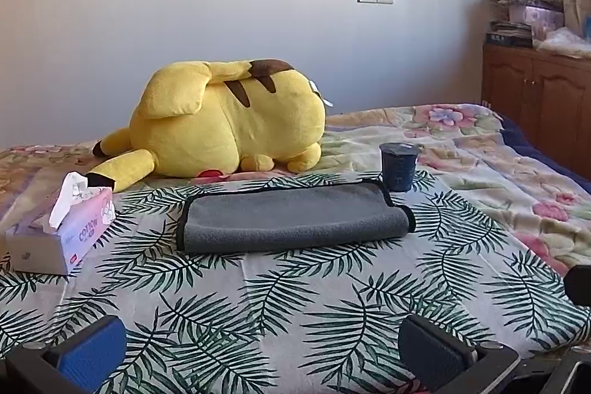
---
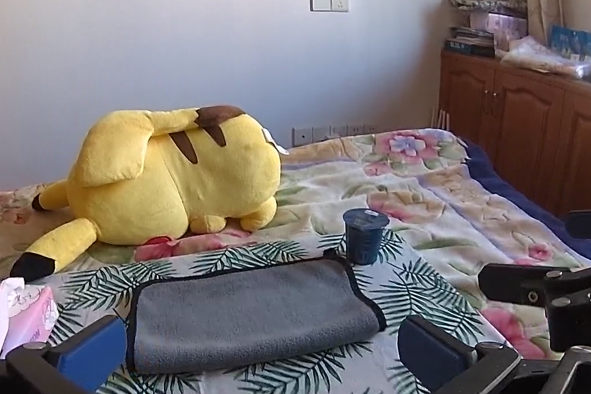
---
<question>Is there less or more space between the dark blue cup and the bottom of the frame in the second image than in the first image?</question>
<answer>less</answer>
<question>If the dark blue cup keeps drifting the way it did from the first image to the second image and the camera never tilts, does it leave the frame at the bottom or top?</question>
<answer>bottom</answer>
